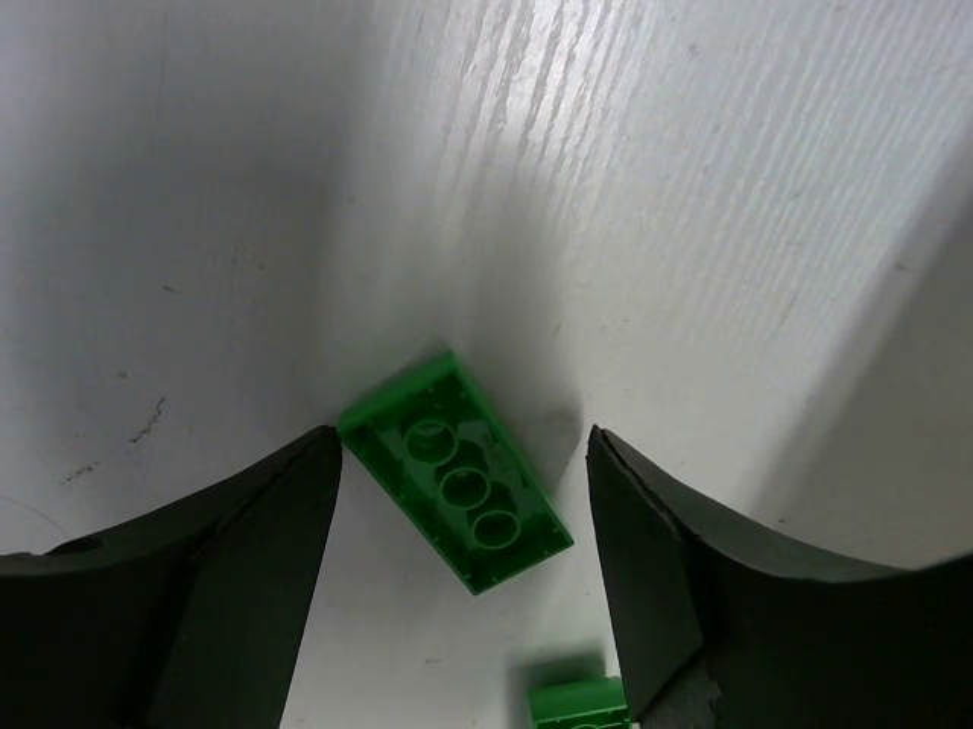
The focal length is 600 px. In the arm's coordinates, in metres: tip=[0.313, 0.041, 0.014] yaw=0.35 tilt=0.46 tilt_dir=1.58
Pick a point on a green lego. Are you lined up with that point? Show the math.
Green lego: at (455, 509)
Where the gripper would land: (461, 439)
Gap right in the image ≈ -0.002 m
Gap up in the image ≈ -0.018 m
Image right, in the arm's axes = (cos(yaw), sin(yaw)) = (cos(0.35), sin(0.35)) = (0.939, 0.343)
Image up, in the arm's axes = (-sin(yaw), cos(yaw)) = (-0.343, 0.939)
Move = gap right · image right + gap up · image up = -0.002 · (0.939, 0.343) + (-0.018) · (-0.343, 0.939) = (0.004, -0.018) m
Goal = tip + move = (0.313, 0.041) + (0.004, -0.018) = (0.317, 0.023) m
Distance to move = √(0.004² + (-0.018)²) = 0.018 m
Lined up (within 0.02 m)? 0.018 < 0.02, so yes
